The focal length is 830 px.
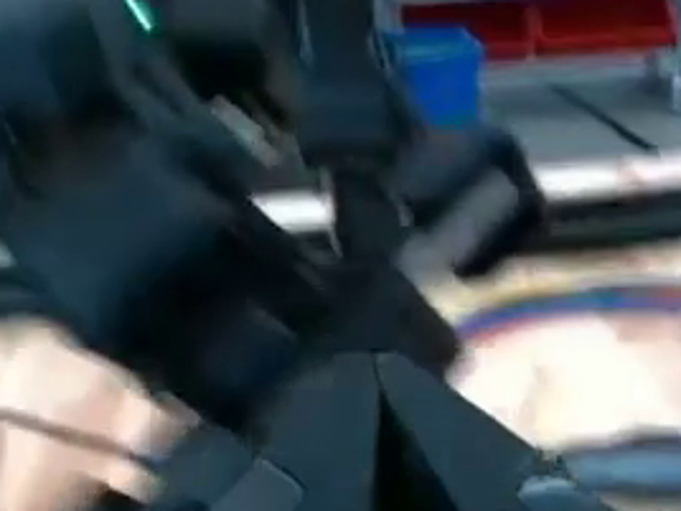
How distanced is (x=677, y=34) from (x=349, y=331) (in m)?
3.547

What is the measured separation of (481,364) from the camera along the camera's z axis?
504 millimetres

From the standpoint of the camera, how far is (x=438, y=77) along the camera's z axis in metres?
2.492

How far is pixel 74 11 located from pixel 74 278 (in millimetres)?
78

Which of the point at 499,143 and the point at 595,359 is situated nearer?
the point at 499,143

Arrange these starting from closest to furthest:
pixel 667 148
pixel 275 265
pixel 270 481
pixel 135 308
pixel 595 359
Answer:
pixel 270 481 → pixel 135 308 → pixel 275 265 → pixel 595 359 → pixel 667 148

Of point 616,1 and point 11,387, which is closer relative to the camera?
point 11,387

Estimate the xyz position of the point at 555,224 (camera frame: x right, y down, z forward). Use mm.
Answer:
(165, -24, 644)

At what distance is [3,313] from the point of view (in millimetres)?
605

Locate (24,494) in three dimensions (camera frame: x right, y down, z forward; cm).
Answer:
(-16.8, 12.6, 42.6)

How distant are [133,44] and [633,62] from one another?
3528 millimetres

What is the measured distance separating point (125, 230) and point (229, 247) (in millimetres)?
29

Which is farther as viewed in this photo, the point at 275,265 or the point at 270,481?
the point at 275,265

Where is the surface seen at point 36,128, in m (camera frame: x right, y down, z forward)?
(-0.081, -0.034, 0.212)

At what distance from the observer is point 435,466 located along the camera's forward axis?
0.074 metres

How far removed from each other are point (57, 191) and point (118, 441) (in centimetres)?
30.3

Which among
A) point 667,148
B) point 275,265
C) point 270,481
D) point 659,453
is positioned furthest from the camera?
point 667,148

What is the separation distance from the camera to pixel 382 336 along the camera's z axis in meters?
0.216

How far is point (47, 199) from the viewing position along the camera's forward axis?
19.1 cm

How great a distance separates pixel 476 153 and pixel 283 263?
0.059 metres

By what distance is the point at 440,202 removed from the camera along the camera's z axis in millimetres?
222

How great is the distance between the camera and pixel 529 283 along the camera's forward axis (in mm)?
588

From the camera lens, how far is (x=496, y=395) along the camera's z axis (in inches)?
18.75
